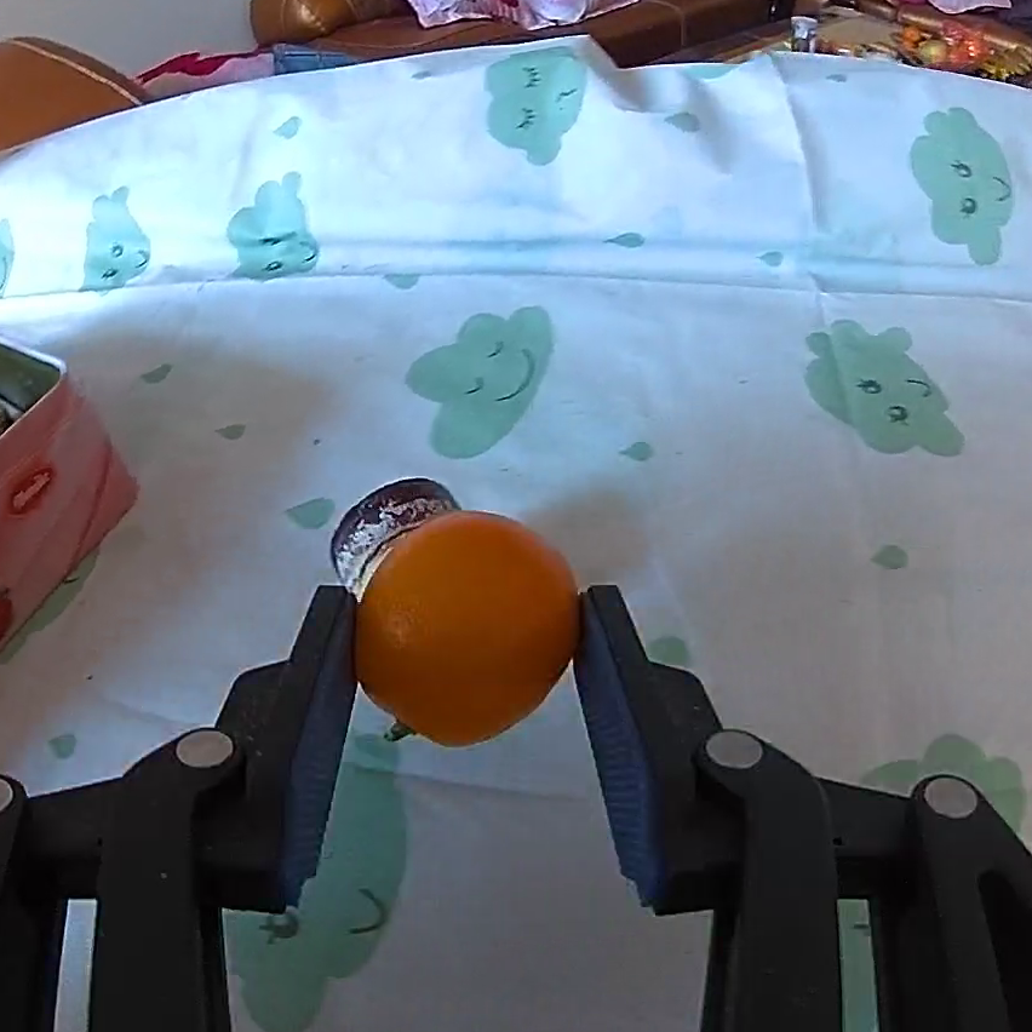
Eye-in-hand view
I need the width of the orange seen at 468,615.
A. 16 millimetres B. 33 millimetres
B. 33 millimetres
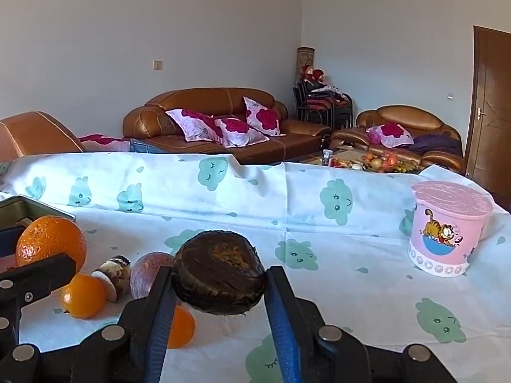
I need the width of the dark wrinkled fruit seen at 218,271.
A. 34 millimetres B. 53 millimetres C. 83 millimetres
A. 34 millimetres
